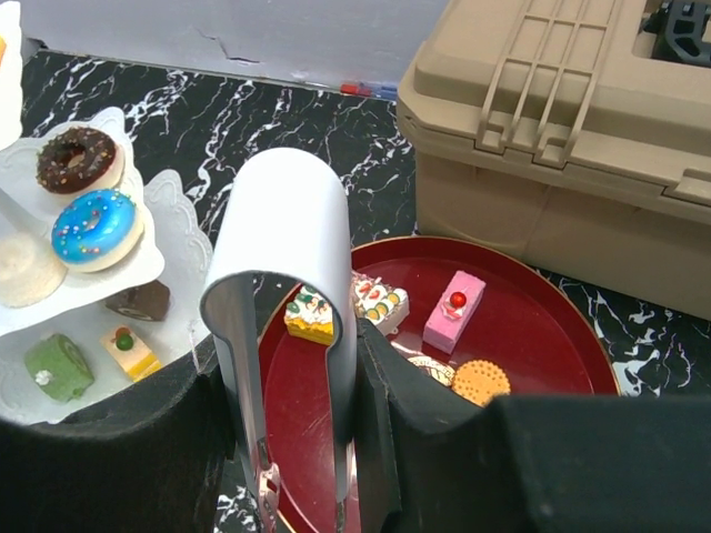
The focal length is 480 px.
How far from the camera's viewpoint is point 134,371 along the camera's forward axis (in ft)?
1.304

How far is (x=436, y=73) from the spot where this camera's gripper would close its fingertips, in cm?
24.3

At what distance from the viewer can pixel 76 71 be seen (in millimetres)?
698

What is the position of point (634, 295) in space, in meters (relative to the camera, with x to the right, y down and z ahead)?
(0.250, 0.027, 0.448)

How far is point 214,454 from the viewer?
0.099 metres

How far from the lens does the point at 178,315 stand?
0.473m

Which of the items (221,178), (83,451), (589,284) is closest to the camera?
(83,451)

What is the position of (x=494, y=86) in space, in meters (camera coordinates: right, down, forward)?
(0.087, -0.114, 0.310)

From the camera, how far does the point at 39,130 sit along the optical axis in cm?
63.5

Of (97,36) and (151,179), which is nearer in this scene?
(151,179)

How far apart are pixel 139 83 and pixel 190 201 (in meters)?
0.250

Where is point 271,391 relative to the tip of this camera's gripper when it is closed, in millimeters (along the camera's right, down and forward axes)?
(-57, 93, 279)

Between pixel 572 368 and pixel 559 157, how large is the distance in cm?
19.9

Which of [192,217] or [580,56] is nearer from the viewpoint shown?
[580,56]

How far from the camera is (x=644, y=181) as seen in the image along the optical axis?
30.6cm

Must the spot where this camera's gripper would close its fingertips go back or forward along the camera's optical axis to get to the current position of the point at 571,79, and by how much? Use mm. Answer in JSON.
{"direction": "forward", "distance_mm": 154}

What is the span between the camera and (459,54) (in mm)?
322

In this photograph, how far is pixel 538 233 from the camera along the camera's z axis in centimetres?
42.3

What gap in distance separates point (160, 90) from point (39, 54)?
251 millimetres

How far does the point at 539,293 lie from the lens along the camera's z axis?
0.452 meters

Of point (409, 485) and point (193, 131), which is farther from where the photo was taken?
point (193, 131)

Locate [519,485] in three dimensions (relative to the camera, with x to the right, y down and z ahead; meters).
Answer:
(0.012, 0.016, 0.035)

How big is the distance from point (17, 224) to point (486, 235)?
39.6 cm

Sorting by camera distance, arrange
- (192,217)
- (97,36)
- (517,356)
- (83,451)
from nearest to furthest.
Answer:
(83,451), (517,356), (192,217), (97,36)

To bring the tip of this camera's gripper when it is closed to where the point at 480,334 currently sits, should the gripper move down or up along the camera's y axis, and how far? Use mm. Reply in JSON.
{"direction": "down", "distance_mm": 43}

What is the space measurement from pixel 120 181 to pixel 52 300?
4.27 inches

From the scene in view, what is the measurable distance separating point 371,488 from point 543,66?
29.4cm
